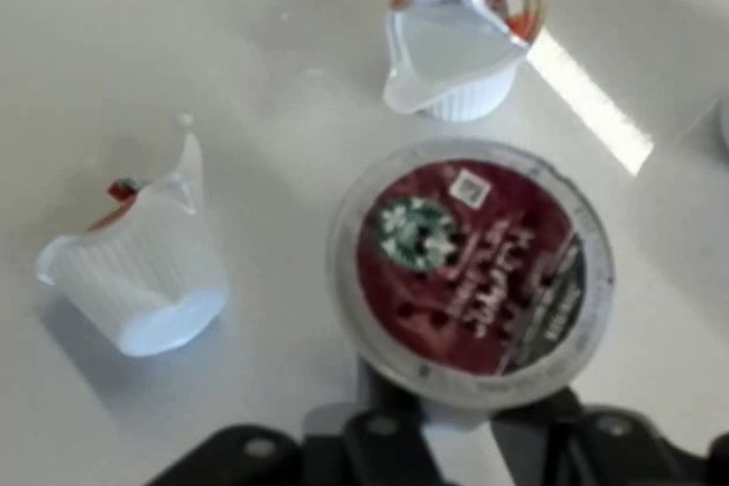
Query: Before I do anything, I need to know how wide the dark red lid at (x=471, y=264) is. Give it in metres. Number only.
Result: 0.047
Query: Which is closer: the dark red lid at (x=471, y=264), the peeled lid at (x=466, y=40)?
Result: dark red lid
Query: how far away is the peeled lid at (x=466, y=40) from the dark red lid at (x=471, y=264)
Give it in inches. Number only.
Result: 2.5
